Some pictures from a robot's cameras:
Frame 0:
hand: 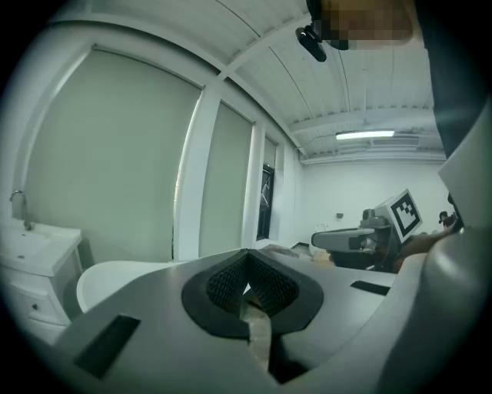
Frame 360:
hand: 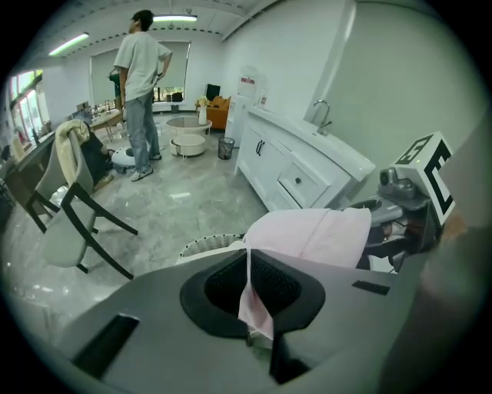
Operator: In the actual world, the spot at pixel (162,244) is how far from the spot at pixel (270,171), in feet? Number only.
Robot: 3.2
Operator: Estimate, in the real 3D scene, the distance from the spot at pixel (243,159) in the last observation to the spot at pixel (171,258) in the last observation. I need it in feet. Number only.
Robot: 3.6
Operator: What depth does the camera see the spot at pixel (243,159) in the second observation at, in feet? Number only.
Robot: 4.0
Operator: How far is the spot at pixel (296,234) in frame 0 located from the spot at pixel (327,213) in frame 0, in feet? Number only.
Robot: 3.7
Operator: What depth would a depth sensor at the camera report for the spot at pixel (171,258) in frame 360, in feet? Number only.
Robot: 2.2
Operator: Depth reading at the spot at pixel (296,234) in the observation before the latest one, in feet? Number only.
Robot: 10.4
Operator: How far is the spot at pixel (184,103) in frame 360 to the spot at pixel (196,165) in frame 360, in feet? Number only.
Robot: 13.8
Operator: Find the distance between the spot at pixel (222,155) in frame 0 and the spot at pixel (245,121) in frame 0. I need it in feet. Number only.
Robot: 2.9
